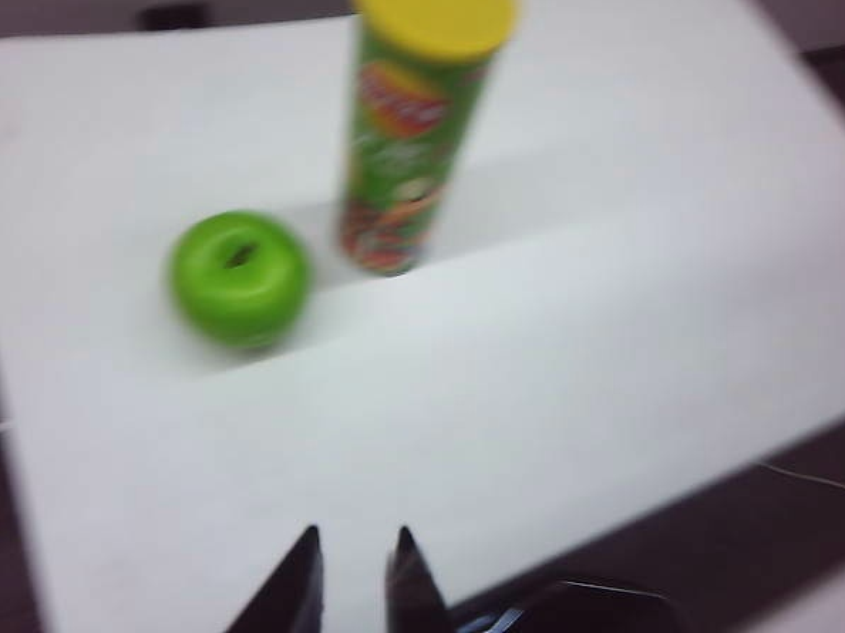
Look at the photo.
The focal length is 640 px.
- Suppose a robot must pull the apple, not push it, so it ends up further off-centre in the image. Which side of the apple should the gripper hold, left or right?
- Left
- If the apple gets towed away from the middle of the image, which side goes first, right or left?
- Left
